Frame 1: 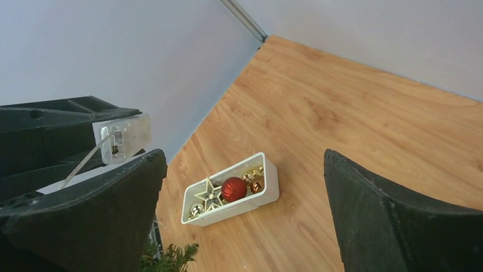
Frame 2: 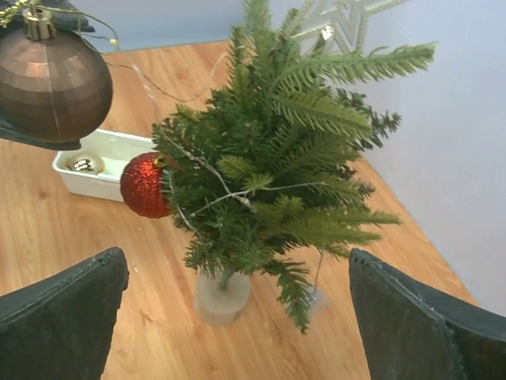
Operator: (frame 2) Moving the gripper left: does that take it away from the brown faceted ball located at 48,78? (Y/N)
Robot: N
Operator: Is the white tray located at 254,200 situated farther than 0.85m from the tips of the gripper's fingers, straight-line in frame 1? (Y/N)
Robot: N
